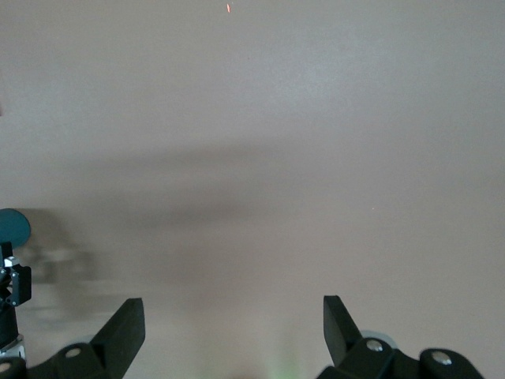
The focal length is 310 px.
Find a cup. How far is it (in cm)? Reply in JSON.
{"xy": [12, 225], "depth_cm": 52.5}
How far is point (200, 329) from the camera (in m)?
0.625
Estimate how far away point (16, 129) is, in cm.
52.9
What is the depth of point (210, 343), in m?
0.633
